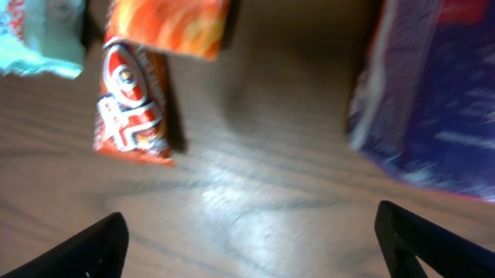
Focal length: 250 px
Query: Which of the teal packet seen at (42, 49) or the orange packet seen at (178, 26) would come nearer the other if slid leftward in the camera's view?
Result: The orange packet
Query: Is nudging the teal packet seen at (42, 49) to the right in the camera frame the way to close the gap between it and the gripper?
Result: Yes
